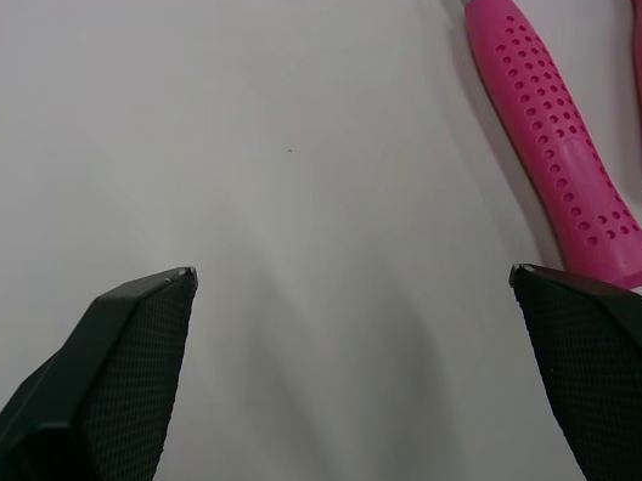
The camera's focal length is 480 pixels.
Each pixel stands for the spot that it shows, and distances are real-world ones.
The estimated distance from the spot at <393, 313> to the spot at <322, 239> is 3.0 centimeters.
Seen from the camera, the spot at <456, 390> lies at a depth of 12.9 centimeters.
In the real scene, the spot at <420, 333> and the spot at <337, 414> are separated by 3.2 centimeters, point to point.
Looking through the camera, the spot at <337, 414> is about 12.9 centimeters away.
